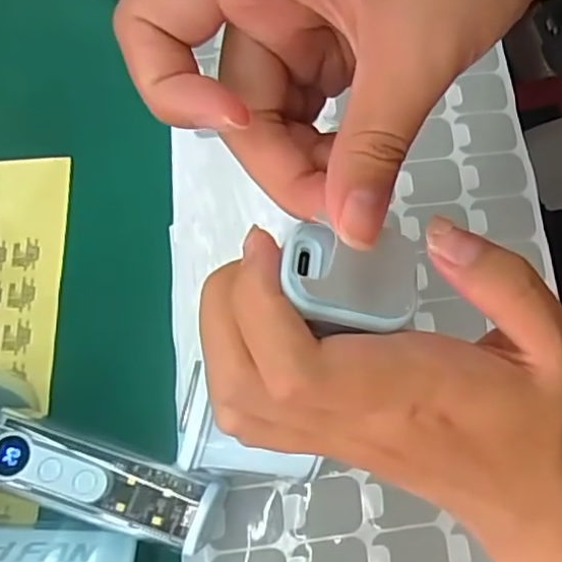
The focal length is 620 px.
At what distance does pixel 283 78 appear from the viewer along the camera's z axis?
175mm

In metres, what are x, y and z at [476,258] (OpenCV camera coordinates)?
(0.056, -0.007, 0.171)

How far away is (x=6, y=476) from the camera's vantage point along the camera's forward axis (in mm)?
278

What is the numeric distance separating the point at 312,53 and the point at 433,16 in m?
0.042

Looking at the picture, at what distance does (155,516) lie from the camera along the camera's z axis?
10.88 inches

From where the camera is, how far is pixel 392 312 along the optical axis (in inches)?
6.72

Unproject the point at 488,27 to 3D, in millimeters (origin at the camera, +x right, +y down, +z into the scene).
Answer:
(53, -65, 149)

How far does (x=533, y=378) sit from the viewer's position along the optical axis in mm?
176

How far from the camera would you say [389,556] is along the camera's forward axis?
0.291m

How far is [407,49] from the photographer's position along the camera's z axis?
0.481ft

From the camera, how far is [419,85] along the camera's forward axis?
15.0cm

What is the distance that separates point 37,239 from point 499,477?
0.882 feet

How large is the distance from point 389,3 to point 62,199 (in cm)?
26.0

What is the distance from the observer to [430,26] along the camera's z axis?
14.4 cm

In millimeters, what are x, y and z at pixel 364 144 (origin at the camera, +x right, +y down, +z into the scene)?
(22, -36, 157)
